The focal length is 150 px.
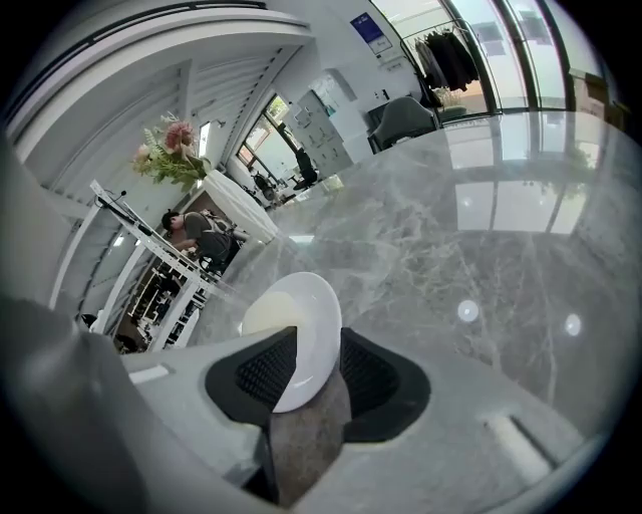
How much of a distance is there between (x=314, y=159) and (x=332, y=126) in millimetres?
791

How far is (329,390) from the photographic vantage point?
95 millimetres

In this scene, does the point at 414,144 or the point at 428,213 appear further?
the point at 414,144

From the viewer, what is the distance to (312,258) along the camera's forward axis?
0.216 metres

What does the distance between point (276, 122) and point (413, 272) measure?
15.079 ft

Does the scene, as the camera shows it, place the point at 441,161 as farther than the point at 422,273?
Yes

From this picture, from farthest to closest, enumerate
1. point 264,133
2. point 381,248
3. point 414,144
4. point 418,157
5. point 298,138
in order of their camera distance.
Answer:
point 264,133 → point 298,138 → point 414,144 → point 418,157 → point 381,248

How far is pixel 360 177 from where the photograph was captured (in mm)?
294

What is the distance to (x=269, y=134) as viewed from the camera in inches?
132.44

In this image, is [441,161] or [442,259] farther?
[441,161]

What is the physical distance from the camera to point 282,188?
15.846ft

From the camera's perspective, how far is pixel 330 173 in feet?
9.673

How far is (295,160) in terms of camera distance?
147.76 inches

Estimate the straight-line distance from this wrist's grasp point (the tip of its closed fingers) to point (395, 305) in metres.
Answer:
0.069

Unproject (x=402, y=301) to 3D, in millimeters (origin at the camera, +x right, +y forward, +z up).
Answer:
(66, 107, -36)

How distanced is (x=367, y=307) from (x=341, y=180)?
1.056 feet

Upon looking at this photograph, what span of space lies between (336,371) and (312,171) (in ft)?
12.233

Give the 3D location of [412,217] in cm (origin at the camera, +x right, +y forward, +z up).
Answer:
(10.5, 15.0, 4.2)

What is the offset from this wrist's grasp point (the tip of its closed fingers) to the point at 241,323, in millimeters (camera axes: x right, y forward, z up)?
(-119, 115, -60)

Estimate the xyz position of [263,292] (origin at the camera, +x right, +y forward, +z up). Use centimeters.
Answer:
(-9.1, 23.9, -6.2)

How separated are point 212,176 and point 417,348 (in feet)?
1.343

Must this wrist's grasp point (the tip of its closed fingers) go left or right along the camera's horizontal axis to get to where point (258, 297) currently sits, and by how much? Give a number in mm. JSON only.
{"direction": "left", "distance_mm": 93}

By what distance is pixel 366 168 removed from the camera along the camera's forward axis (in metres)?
0.308

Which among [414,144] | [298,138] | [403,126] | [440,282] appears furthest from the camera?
[298,138]

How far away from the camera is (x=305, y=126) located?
2.278m

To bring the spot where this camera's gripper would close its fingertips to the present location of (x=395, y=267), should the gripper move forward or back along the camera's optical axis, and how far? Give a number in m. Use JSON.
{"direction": "forward", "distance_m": 0.023}
